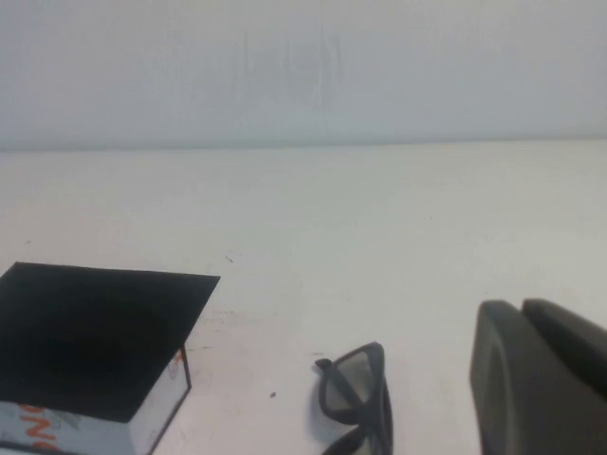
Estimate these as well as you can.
What's the range from the camera to the spot at <260, 299>?
[a] 26 centimeters
[b] 46 centimeters
Answer: [b] 46 centimeters
What's the range from the camera to the back wall at <303, 65>?
[a] 45 centimeters
[b] 72 centimeters
[c] 17 centimeters
[d] 28 centimeters
Answer: [b] 72 centimeters
What's the range from the camera to the spot at <53, 358>?
[a] 34 centimeters
[b] 16 centimeters
[c] 73 centimeters
Answer: [a] 34 centimeters
